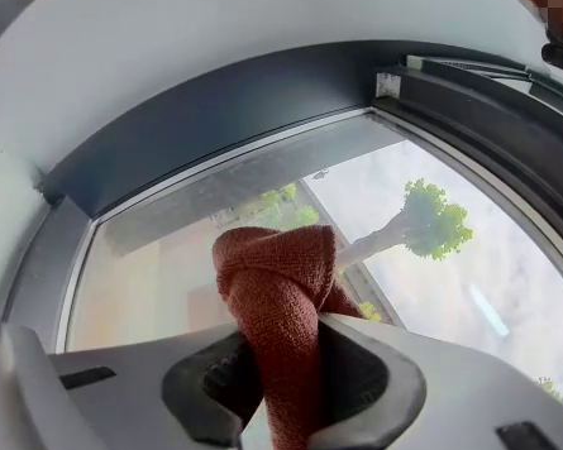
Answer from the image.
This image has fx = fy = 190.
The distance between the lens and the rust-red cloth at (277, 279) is 8.8 centimeters.
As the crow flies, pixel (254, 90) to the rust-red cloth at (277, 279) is 28.4 centimeters.
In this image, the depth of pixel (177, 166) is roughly 28.4 centimeters.
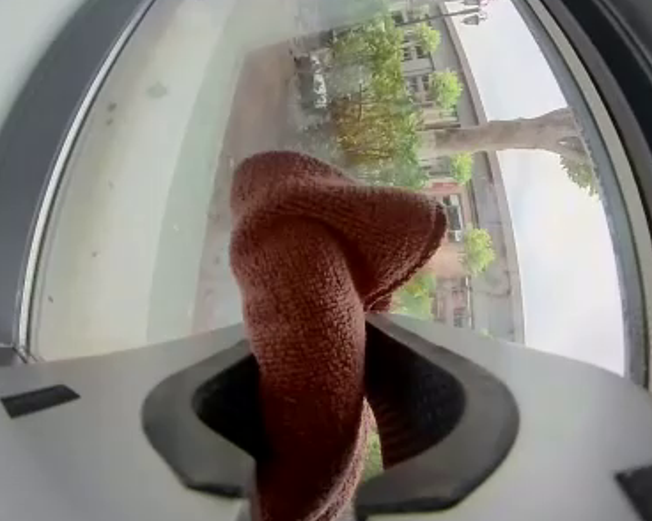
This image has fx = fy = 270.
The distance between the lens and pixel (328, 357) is 8.1 centimeters.
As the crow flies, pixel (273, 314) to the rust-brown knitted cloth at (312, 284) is 1.3 centimeters.
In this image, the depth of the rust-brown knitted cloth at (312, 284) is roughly 7.3 centimeters.
